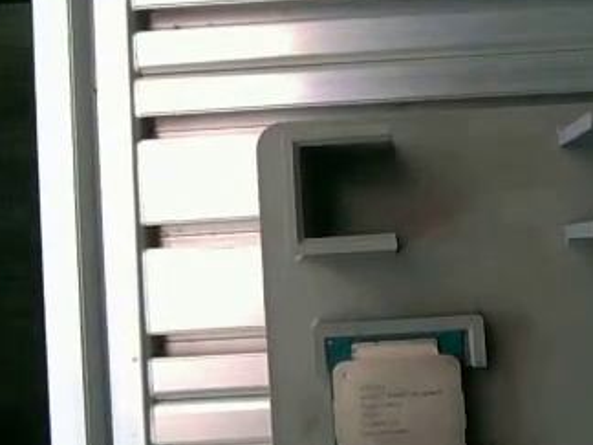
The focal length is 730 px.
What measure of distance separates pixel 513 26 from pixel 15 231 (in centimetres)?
105.1

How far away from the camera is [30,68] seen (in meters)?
1.19

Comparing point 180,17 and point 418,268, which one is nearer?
point 418,268

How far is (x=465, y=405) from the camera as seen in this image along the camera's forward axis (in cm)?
25.1

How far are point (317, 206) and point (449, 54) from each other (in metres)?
0.07

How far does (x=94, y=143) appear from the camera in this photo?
0.28 metres

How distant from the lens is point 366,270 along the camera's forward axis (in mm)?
256

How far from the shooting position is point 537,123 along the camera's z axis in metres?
0.25

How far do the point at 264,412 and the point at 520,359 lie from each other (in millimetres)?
94

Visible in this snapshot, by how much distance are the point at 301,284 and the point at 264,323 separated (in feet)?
0.06

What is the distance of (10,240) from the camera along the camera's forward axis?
117.5cm

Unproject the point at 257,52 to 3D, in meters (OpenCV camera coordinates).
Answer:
(-0.014, -0.063, 0.270)

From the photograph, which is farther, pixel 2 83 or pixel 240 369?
pixel 2 83

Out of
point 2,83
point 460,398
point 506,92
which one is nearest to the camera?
point 460,398

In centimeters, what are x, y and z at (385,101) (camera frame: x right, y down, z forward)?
(3.3, -4.4, 26.4)

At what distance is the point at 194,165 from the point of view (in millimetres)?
272

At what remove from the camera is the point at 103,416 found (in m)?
0.28

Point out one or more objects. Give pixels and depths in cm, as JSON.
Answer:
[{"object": "grey fixture plate", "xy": [562, 354], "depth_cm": 24.7}, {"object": "cpu", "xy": [399, 411], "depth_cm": 23.8}]
